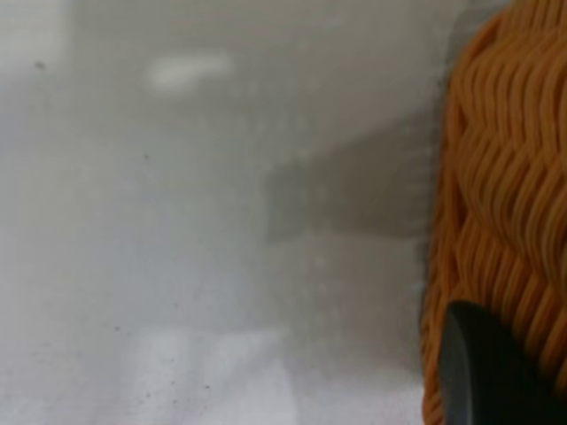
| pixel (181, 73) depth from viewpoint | 13.6 cm |
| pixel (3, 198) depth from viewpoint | 13.6 cm |
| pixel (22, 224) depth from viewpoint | 14.0 cm |
